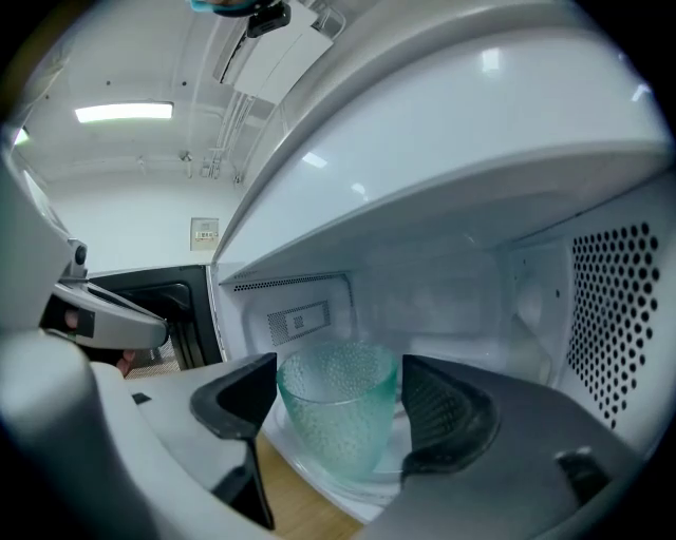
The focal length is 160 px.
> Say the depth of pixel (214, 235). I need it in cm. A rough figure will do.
approx. 214 cm
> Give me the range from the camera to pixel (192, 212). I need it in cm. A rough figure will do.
approx. 190 cm
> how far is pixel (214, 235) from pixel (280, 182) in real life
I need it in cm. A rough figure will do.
approx. 290 cm
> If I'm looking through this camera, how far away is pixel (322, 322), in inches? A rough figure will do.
approx. 12 in
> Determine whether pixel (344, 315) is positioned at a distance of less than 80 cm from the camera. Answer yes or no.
yes
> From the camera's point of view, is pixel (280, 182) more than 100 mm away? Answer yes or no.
no
